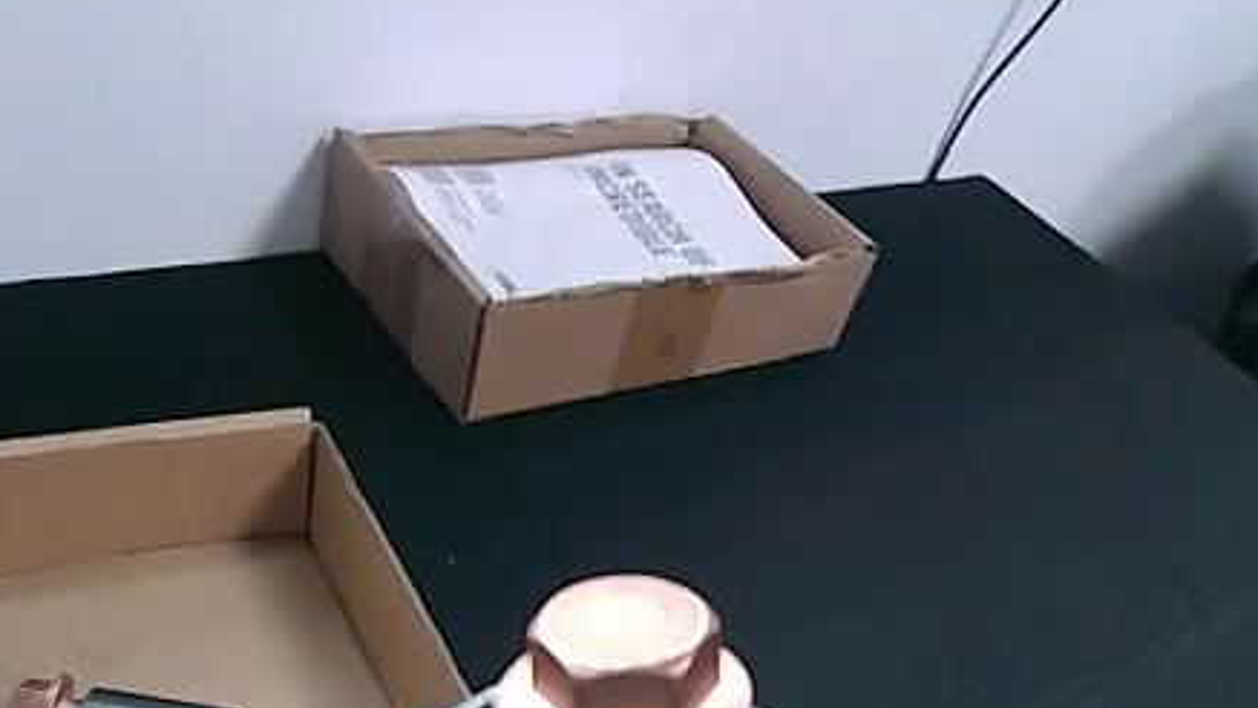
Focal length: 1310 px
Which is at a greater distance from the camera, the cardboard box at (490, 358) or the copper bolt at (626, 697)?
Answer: The cardboard box.
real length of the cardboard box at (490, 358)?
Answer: ~0.221 m.
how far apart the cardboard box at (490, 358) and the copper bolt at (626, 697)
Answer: ~0.368 m.
